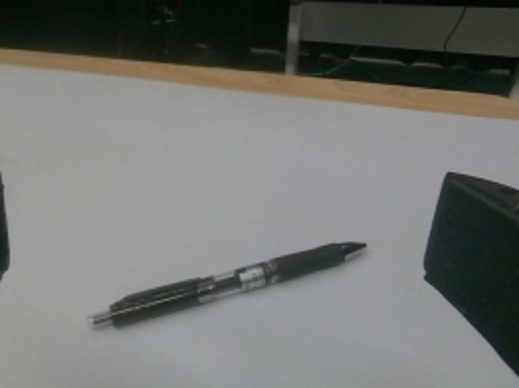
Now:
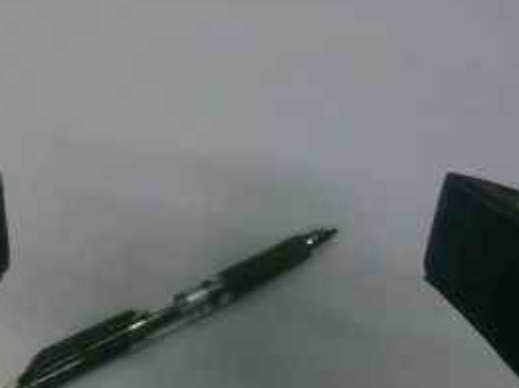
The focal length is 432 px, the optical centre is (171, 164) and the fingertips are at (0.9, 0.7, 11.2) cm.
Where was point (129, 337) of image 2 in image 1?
[199, 291]
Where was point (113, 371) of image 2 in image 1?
[187, 316]
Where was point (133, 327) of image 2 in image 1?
[203, 284]
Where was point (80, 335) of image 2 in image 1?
[163, 287]
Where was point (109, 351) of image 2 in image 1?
[184, 298]
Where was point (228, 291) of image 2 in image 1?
[278, 274]
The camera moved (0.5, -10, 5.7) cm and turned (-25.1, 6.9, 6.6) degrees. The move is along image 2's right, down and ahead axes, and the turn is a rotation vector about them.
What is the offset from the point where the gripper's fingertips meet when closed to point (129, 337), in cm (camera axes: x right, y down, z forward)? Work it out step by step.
Match in image 1: (199, 291)
Lens distortion: small
Corrected for the turn = (199, 291) rotated by (25.1, -6.9, -6.6) degrees = (149, 97)
Disparity in y = 97 − 337 = -240 px
Pixels from centre = 97 − 164 = -67 px
Depth = (focal length × move down − pixels from centre × move ahead) / disparity = (432 × (-10) − (-67) × 5.7) / (-240) = (-4320 − (-381.9)) / (-240) = -3938.1 / (-240) = 16.4 cm
Right of the camera = (x − centre x) × depth / focal length = (129 − 171) × 16.4 / 432 = -1.6 cm
Down from the camera = (y − centre y) × depth / focal length = (337 − 164) × 16.4 / 432 = 6.6 cm
Offset = (right, down, depth) − fingertips = (-1.6, 6.6, 16.4) − (0.9, 0.7, 11.2) = (-2.5, 5.9, 5.2) cm
Between the fingers? no
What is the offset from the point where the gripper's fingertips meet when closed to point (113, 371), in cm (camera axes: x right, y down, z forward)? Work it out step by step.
Match in image 1: (187, 316)
Lens distortion: small
Corrected for the turn = (187, 316) rotated by (25.1, -6.9, -6.6) degrees = (140, 121)
Disparity in y = 121 − 371 = -250 px
Pixels from centre = 121 − 164 = -43 px
Depth = (focal length × move down − pixels from centre × move ahead) / disparity = (432 × (-10) − (-43) × 5.7) / (-250) = (-4320 − (-245.1)) / (-250) = -4074.9 / (-250) = 16.3 cm
Right of the camera = (x − centre x) × depth / focal length = (113 − 171) × 16.3 / 432 = -2.2 cm
Down from the camera = (y − centre y) × depth / focal length = (371 − 164) × 16.3 / 432 = 7.8 cm
Offset = (right, down, depth) − fingertips = (-2.2, 7.8, 16.3) − (0.9, 0.7, 11.2) = (-3.1, 7.1, 5.1) cm
Between the fingers? no
